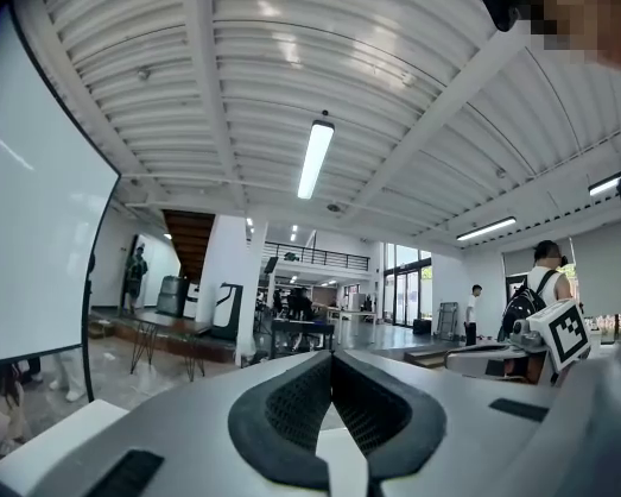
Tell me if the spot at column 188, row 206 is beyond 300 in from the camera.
nope
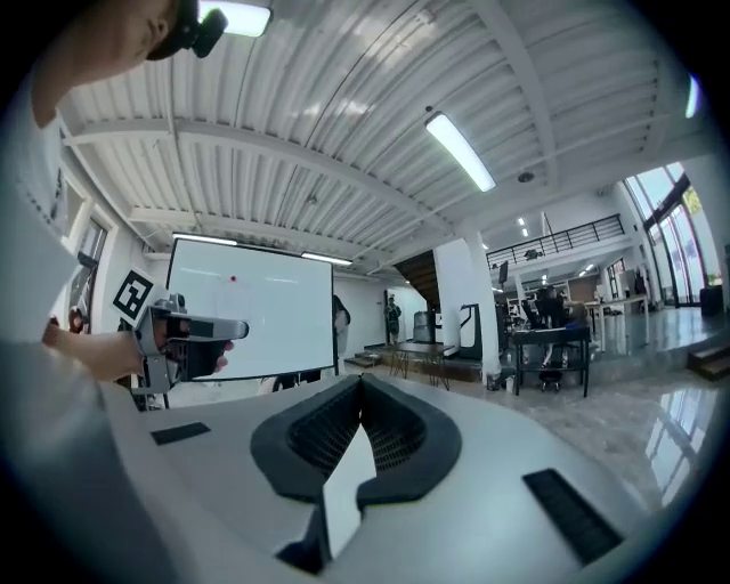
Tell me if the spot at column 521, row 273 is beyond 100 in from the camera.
yep
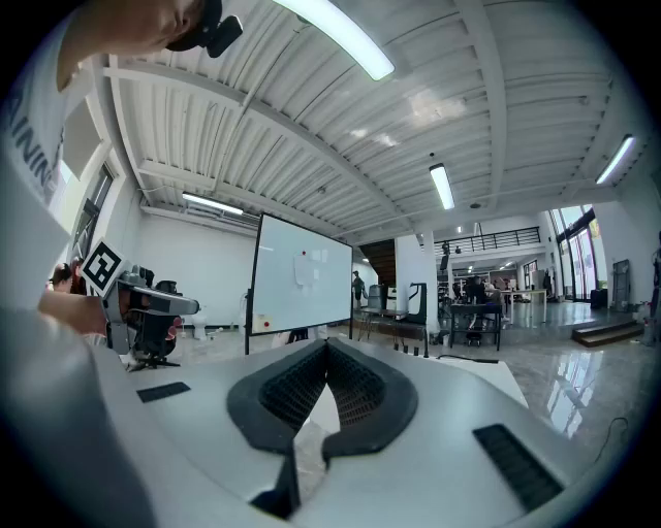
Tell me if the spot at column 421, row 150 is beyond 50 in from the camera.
yep
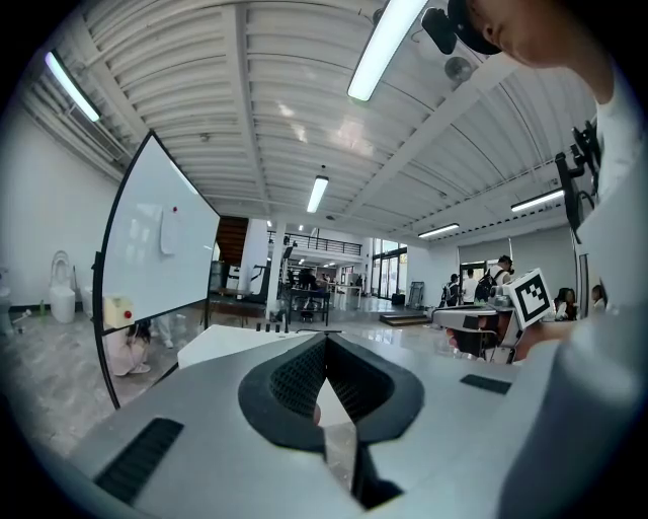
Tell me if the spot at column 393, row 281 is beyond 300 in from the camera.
nope
